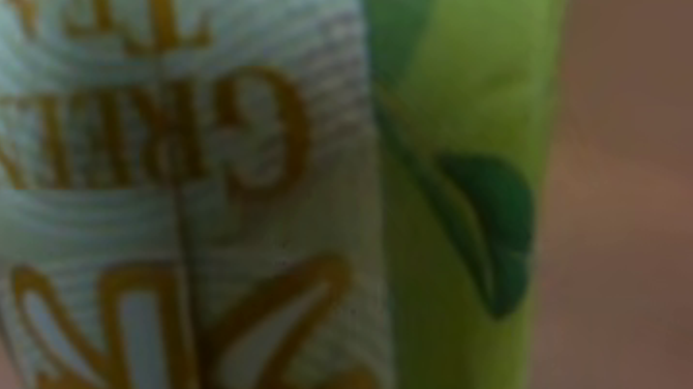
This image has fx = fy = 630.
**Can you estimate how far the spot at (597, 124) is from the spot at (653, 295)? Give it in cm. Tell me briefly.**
I'd say 11.1 cm.

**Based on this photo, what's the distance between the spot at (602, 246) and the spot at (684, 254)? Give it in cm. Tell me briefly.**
My estimate is 5.0 cm.

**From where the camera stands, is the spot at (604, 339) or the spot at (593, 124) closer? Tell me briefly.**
The spot at (604, 339).

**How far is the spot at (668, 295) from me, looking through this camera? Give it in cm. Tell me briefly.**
39.0 cm, roughly.

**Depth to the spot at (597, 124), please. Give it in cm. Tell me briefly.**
I'd estimate 42.9 cm.

